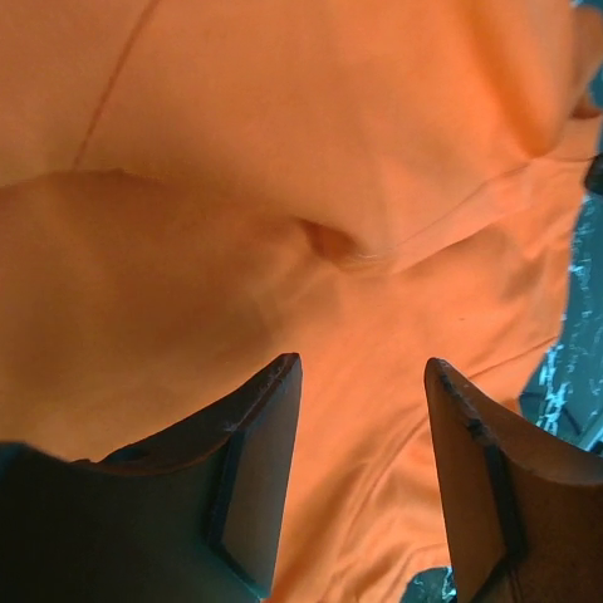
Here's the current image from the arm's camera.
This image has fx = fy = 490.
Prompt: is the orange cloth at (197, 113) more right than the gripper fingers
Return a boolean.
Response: False

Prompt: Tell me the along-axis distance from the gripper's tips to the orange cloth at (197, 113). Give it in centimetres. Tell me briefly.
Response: Looks like 1.3 cm.

